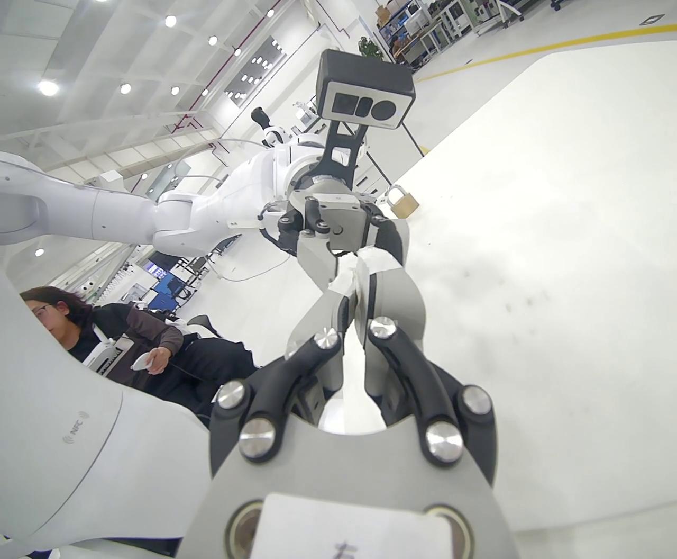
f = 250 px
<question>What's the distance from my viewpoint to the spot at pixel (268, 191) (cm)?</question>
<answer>~31.9 cm</answer>
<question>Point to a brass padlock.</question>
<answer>(403, 201)</answer>
